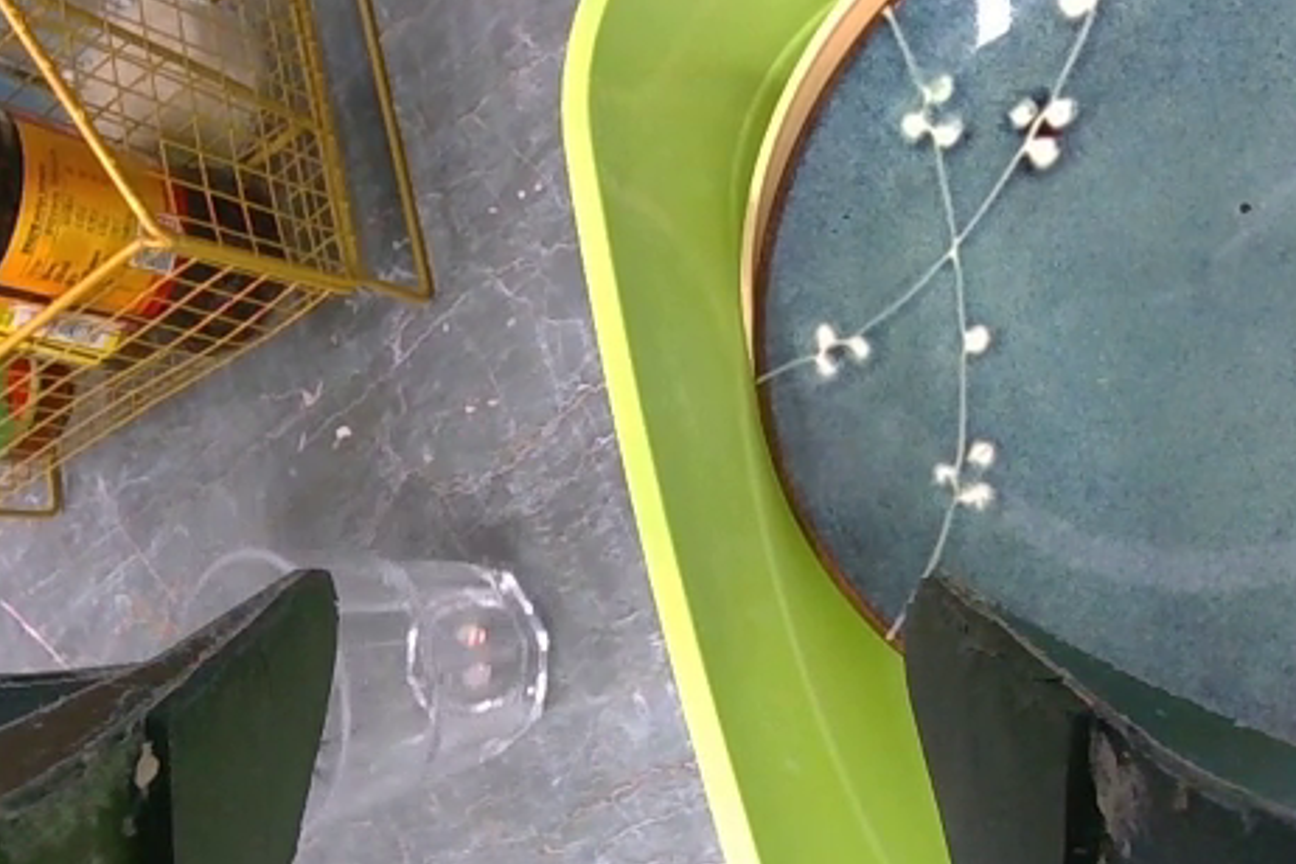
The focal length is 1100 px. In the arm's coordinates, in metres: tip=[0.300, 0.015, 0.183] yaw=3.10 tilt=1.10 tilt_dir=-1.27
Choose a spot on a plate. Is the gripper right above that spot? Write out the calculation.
Plate: at (1171, 265)
Going straight down, the gripper lands at: (952, 590)
Error right in the image: about 0.056 m
Error up in the image: about 0.074 m
Image right, in the arm's axes = (cos(yaw), sin(yaw)) = (cos(3.10), sin(3.10)) = (-0.999, 0.042)
Image up, in the arm's axes = (-sin(yaw), cos(yaw)) = (-0.042, -0.999)
Move = error right * image right + error up * image up = 0.056 * (-0.999, 0.042) + 0.074 * (-0.042, -0.999) = (-0.059, -0.072) m
Goal = tip + move = (0.300, 0.015) + (-0.059, -0.072) = (0.241, -0.057) m
Length of the move = sqrt((-0.059)^2 + (-0.072)^2) = 0.093 m
Lined up (within 0.02 m)? 0.093 >= 0.02, so no
